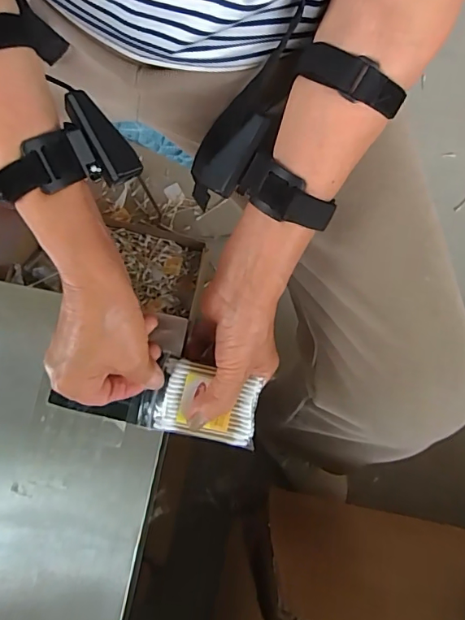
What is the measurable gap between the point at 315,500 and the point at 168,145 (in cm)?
57.3

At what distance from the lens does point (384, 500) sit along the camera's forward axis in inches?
33.61

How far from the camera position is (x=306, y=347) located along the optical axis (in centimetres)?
49.2

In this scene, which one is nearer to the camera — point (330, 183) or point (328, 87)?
point (328, 87)

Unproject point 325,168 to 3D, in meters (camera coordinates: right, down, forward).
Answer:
(0.065, -0.099, 0.316)

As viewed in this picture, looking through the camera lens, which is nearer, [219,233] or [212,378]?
[212,378]

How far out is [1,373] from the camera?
427 mm

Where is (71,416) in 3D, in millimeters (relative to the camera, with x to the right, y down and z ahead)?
(-135, 86, 426)

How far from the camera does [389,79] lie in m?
0.278

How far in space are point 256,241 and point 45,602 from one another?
0.324m

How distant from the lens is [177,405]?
1.347ft

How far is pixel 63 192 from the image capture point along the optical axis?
0.306 metres

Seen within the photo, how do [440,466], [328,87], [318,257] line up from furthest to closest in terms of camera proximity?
1. [440,466]
2. [318,257]
3. [328,87]

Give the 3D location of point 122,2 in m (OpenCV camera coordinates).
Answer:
(-0.071, -0.199, 0.285)

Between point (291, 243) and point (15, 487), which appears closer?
point (291, 243)

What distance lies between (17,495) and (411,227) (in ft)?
1.273

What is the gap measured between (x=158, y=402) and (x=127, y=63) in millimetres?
276

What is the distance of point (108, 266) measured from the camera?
329 millimetres

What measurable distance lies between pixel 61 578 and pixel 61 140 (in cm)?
33.8

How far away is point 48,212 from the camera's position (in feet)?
0.999

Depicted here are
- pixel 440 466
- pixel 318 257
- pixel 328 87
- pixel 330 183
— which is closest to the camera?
pixel 328 87

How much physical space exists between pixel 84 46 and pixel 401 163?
0.885ft

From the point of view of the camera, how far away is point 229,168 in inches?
13.92
